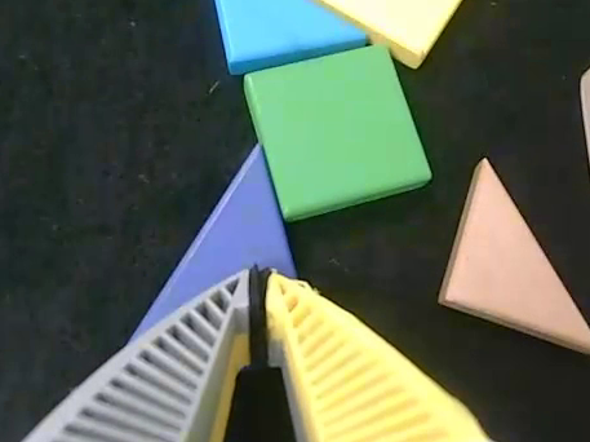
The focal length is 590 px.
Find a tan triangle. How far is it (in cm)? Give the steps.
Pixel: (502, 281)
Edge pixels: (455, 308), (545, 254)
Size in the image = sqrt((545 - 455)**2 + (308 - 254)**2) = 105 px
Actual size ~ 2.3 cm
Depth = focal length * actual size / size in the image = 590 * 2.3 / 105 = 12.9 cm
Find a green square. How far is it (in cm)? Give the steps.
Pixel: (331, 116)
Edge pixels: (317, 59), (357, 203)
Size in the image = sqrt((357 - 317)**2 + (203 - 59)**2) = 149 px
Actual size ~ 3.6 cm
Depth = focal length * actual size / size in the image = 590 * 3.6 / 149 = 14.3 cm
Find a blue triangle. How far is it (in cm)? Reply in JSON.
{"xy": [242, 235], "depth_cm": 12.6}
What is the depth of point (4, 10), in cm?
15.0
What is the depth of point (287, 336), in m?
0.110
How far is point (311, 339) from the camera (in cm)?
10.8
